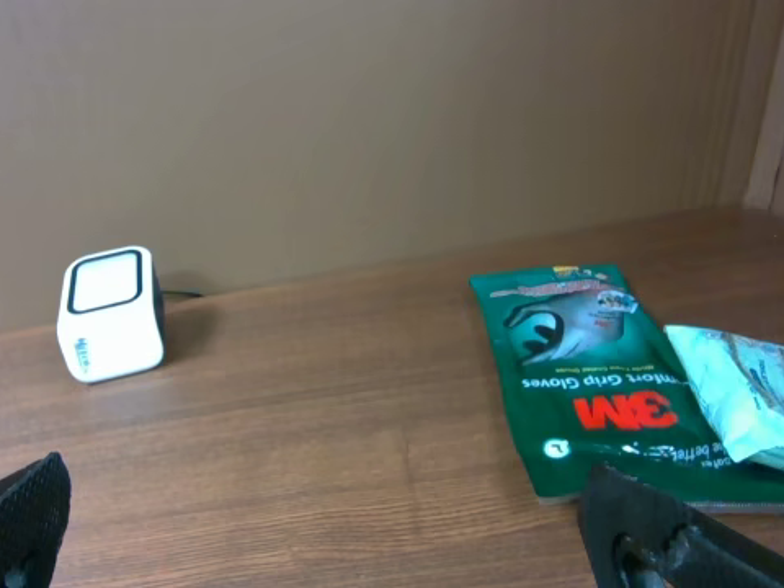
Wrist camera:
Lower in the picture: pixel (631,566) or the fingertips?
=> Pixel (631,566).
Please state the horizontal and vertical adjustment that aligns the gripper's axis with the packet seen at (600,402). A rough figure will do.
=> 18 cm to the right, then 14 cm down.
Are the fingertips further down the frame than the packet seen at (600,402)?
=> Yes.
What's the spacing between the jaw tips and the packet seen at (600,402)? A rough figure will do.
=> 32 cm.
